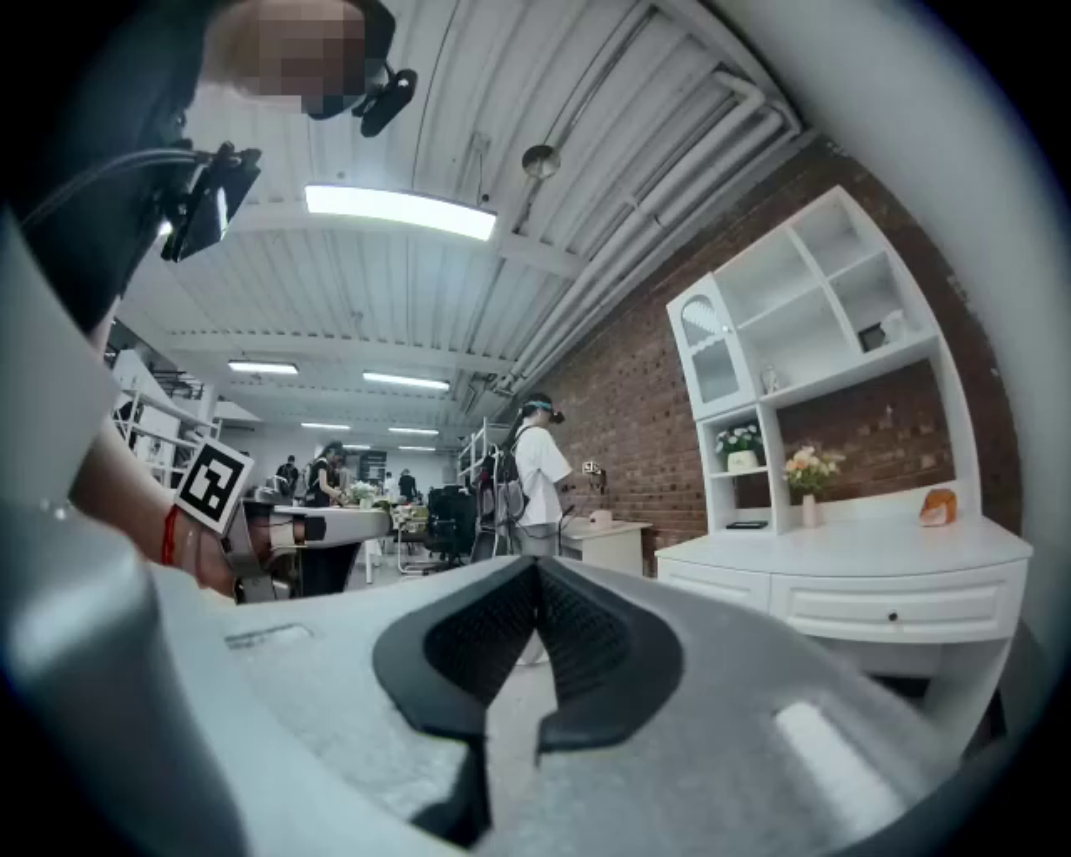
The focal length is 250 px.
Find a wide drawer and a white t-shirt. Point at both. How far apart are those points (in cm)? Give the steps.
Wide drawer: pixel (727, 585), depth ~ 53.3 cm
White t-shirt: pixel (541, 462), depth ~ 128.6 cm
Offset in the image plane ~ 56.3 cm
Depth offset = 128.6 - 53.3 = 75.3 cm
Total distance = sqrt(offset in the image plane**2 + depth offset**2) = sqrt(56.3**2 + 75.3**2) = 94.0 cm
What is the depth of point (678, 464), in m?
1.444
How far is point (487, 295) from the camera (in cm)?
235.8
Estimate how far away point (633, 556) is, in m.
1.443
